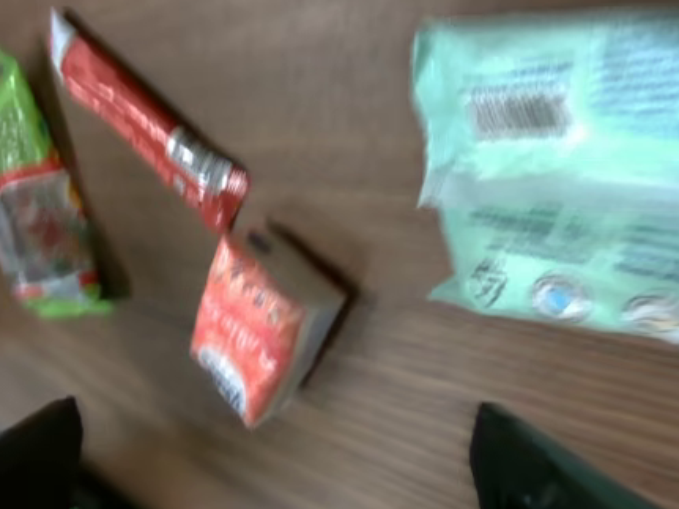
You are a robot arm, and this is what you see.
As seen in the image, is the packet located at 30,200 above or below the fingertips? above
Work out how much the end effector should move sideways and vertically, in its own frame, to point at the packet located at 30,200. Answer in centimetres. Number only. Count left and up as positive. 15.2, -3.8
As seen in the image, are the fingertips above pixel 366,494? yes
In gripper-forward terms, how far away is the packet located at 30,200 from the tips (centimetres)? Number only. 22.0
